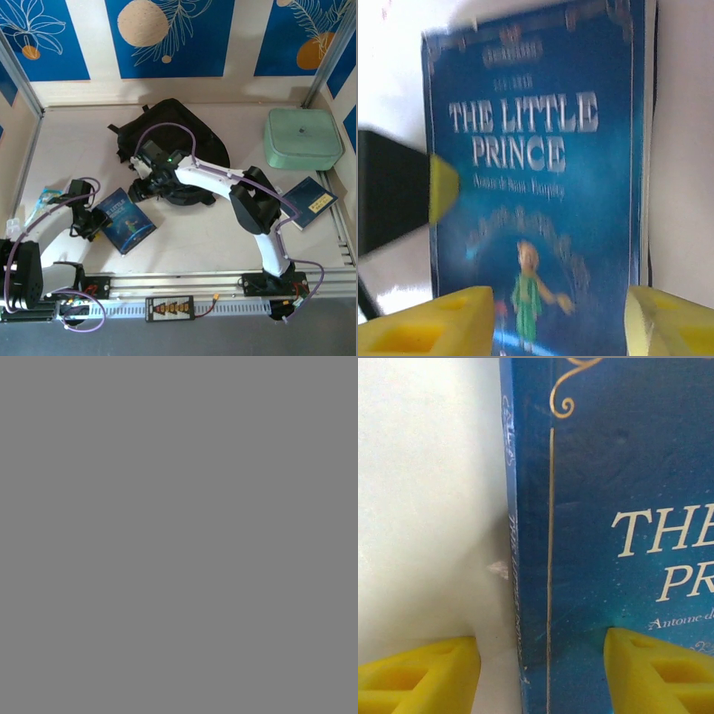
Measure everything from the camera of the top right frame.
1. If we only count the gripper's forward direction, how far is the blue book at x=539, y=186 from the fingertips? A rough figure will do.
approx. 9 cm
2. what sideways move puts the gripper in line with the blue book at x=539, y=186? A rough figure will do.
left: 1 cm
